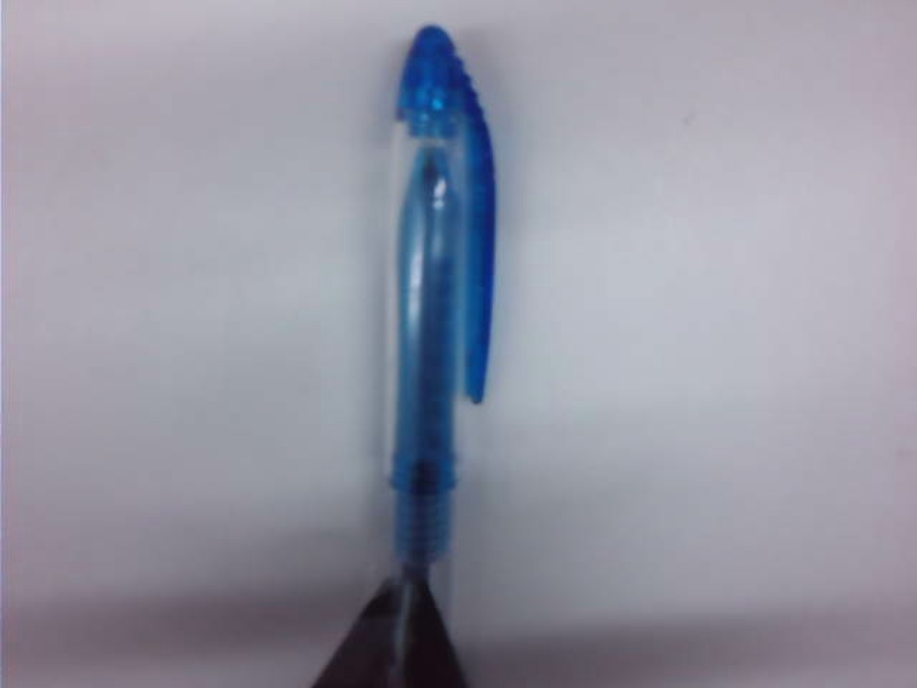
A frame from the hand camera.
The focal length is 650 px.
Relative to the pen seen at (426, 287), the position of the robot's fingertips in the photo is lower.
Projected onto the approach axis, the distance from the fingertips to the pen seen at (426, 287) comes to 3.1 cm.
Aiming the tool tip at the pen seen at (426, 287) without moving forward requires 0.2 cm to the right and 3.5 cm up.
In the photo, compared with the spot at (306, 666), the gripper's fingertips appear higher.
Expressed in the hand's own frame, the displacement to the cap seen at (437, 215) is 0.4 cm to the right, 4.6 cm up and 3.4 cm forward.
